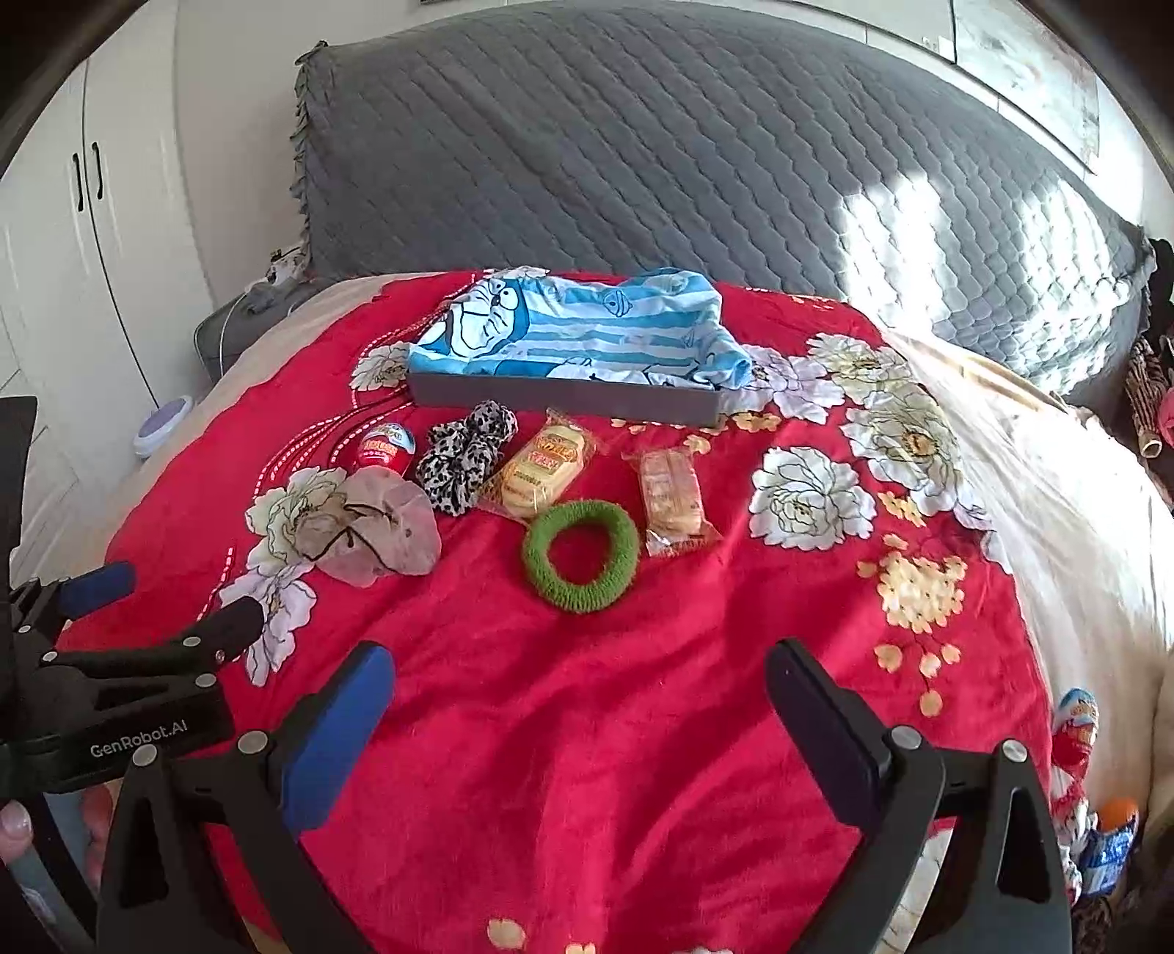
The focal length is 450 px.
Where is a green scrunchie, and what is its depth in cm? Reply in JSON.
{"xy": [596, 594], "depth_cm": 26.4}
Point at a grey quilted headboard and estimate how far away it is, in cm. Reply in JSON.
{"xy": [727, 144], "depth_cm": 53.6}
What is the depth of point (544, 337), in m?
0.512
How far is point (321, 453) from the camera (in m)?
0.373
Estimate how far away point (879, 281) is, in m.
0.617
